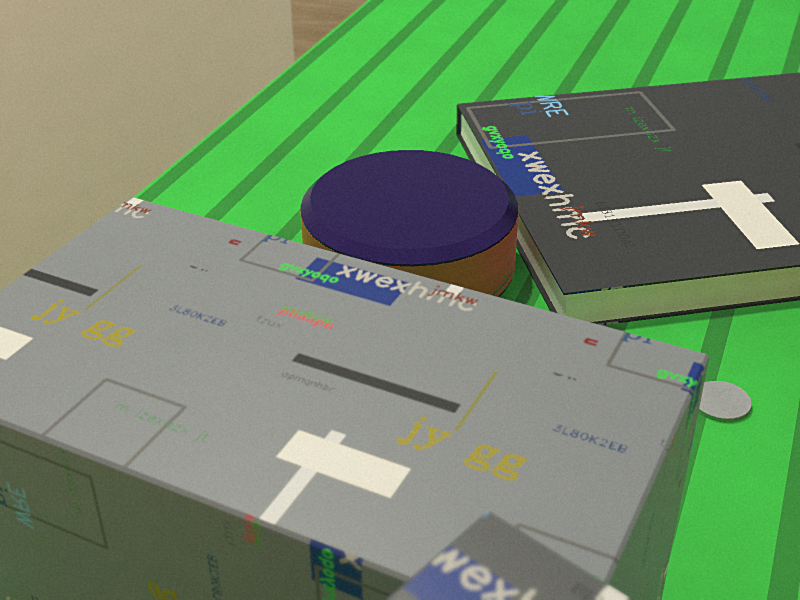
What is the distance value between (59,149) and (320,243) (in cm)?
53.3

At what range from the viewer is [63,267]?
0.288 meters

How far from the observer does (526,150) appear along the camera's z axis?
50.1 cm

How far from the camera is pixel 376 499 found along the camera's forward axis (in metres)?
0.220

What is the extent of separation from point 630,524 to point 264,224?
297 millimetres

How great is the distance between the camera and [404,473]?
0.740 ft

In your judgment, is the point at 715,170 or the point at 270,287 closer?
the point at 270,287

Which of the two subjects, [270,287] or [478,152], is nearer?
[270,287]

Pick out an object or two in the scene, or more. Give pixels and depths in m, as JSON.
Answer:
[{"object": "can", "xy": [417, 217], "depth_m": 0.418}]

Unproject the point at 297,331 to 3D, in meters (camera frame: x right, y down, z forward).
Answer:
(-0.024, 0.008, 0.265)

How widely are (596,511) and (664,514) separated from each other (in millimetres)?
48

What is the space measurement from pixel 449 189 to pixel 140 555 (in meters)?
0.231

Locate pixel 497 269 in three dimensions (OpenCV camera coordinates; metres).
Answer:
(0.037, -0.012, 0.419)

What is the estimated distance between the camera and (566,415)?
24.0 cm

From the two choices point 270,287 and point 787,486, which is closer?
point 270,287

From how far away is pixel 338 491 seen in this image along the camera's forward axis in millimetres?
221

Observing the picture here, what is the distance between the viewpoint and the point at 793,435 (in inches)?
14.56

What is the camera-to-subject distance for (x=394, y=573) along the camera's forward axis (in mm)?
205
